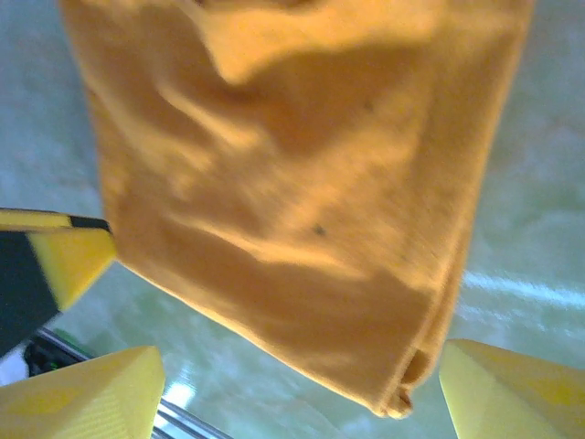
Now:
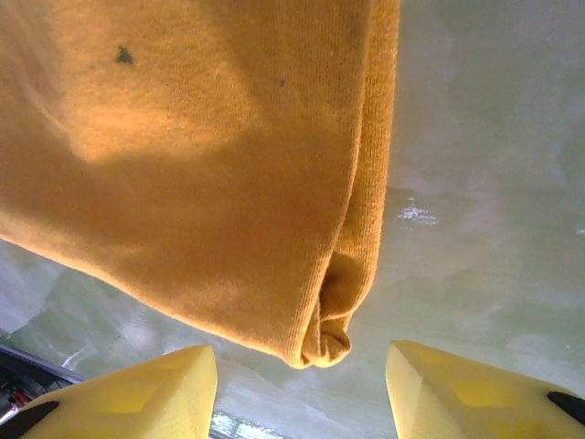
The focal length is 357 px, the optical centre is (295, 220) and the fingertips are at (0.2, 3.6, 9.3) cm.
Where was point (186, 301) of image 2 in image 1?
[310, 361]
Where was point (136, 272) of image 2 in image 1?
[278, 336]
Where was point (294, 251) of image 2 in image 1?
[394, 342]
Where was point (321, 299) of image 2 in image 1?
[403, 373]
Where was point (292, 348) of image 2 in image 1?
[380, 402]
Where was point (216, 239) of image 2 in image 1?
[341, 326]
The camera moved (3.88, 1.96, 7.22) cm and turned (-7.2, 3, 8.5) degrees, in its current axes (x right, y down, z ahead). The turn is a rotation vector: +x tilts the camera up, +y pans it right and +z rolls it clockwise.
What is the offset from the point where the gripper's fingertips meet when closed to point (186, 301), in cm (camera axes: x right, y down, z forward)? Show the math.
Match in image 1: (310, 361)
Lens distortion: small
Corrected for the turn = (310, 361) rotated by (7.2, -3, -8.5) degrees = (308, 309)
Parallax in x = 308 - 186 = 122 px
Pixels from centre = 308 - 295 = 13 px
Depth = (focal length * move right - pixels from centre * move ahead) / parallax = (357 * 3.88 - 13 * 7.22) / 122 = (1385.16 - 93.86) / 122 = 1291.3 / 122 = 10.6 cm
Right of the camera = (x - centre x) * depth / focal length = (186 - 295) * 10.6 / 357 = -3.2 cm
Down from the camera = (y - centre y) * depth / focal length = (301 - 220) * 10.6 / 357 = 2.4 cm
Offset = (right, down, depth) - fingertips = (-3.2, 2.4, 10.6) - (0.2, 3.6, 9.3) = (-3.4, -1.2, 1.3) cm
Between the fingers? no
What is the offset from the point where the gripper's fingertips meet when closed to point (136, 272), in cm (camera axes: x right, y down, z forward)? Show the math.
Match in image 1: (278, 336)
Lens distortion: small
Corrected for the turn = (278, 336) rotated by (7.2, -3, -8.5) degrees = (274, 291)
Parallax in x = 274 - 136 = 138 px
Pixels from centre = 274 - 295 = -21 px
Depth = (focal length * move right - pixels from centre * move ahead) / parallax = (357 * 3.88 - (-21) * 7.22) / 138 = (1385.16 - (-151.62)) / 138 = 1536.78 / 138 = 11.1 cm
Right of the camera = (x - centre x) * depth / focal length = (136 - 295) * 11.1 / 357 = -4.9 cm
Down from the camera = (y - centre y) * depth / focal length = (272 - 220) * 11.1 / 357 = 1.6 cm
Offset = (right, down, depth) - fingertips = (-4.9, 1.6, 11.1) - (0.2, 3.6, 9.3) = (-5.1, -2.0, 1.8) cm
Between the fingers? no
